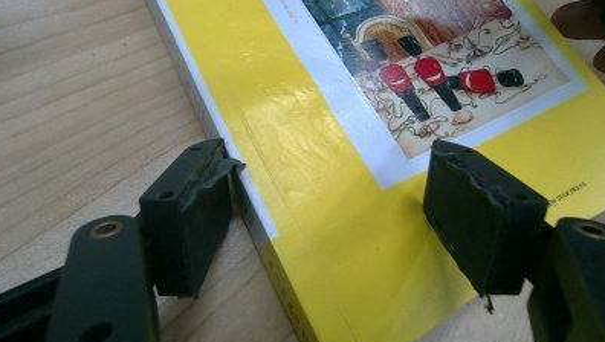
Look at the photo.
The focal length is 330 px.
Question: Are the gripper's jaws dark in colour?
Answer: Yes, the gripper's jaws are dark.

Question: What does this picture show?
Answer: A dark two-jawed gripper is positioned around a mostly yellow book with an illustrated cover, lying on a light wood-grain surface.

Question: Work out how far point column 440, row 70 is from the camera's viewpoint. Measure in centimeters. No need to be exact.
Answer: approx. 14 cm

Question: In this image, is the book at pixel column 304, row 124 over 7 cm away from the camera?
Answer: yep

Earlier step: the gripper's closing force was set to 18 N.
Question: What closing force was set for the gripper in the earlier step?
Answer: 18 N

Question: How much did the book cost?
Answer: I can't tell the book's price from this photo.

